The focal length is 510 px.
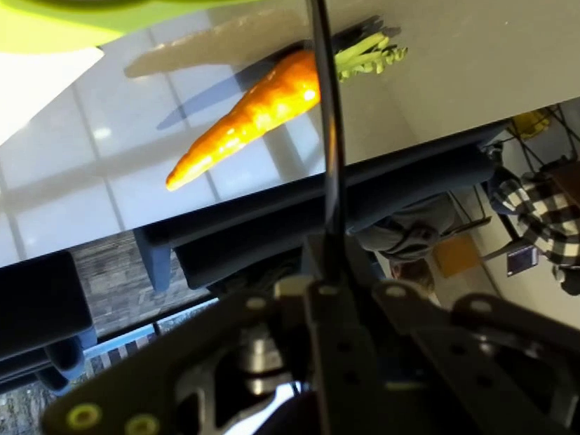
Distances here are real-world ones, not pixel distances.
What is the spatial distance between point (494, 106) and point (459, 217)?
169.41 inches

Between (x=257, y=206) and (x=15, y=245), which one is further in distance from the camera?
(x=257, y=206)

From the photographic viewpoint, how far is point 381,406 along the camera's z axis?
0.082 m

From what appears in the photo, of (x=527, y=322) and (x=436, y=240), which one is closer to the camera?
(x=527, y=322)

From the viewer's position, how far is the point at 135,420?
0.084 metres

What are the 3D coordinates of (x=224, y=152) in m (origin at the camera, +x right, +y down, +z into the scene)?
(-0.046, -0.045, 0.357)

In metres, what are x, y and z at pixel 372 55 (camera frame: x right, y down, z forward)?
(0.059, -0.118, 0.381)

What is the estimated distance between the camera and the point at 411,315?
12.0 cm

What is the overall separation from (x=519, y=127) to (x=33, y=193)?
13.884ft

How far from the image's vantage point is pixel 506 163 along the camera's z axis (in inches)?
173.51

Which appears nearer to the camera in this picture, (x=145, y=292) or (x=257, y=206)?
(x=257, y=206)

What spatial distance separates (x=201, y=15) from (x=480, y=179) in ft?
7.555

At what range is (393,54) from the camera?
15.35 inches

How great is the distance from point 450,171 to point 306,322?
2.305 m

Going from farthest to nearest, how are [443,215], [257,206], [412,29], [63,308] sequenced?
[63,308] > [443,215] > [257,206] > [412,29]

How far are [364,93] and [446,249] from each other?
4638 millimetres

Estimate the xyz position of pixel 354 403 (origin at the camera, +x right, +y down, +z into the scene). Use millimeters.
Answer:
(10, 29, 82)

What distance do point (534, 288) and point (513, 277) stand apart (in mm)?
218

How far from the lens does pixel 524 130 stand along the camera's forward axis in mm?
4085

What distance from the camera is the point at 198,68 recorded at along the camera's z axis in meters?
0.337

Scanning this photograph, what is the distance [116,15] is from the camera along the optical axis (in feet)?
0.558

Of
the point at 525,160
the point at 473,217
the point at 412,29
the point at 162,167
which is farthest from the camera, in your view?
the point at 473,217

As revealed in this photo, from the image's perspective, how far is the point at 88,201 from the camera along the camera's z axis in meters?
0.454
